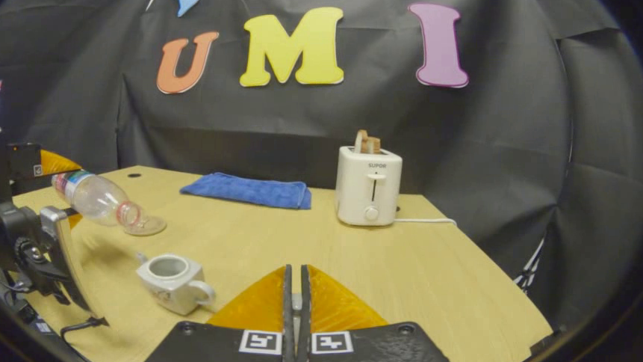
> Please determine whether the spot at pixel [330, 104] is closer to the camera than the spot at pixel [131, 238]. Format: JSON
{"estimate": false}
> Which of the spot at pixel [142, 33] or the spot at pixel [148, 212] is the shorter distance from the camera? Format: JSON
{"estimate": "spot at pixel [148, 212]"}
> Compared with the spot at pixel [473, 112], is the spot at pixel [259, 60] farther from the camera? Format: JSON
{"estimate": true}
> camera to the spot at pixel [246, 146] distance pls
Use centimetres. Format: JSON
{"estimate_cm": 74.7}
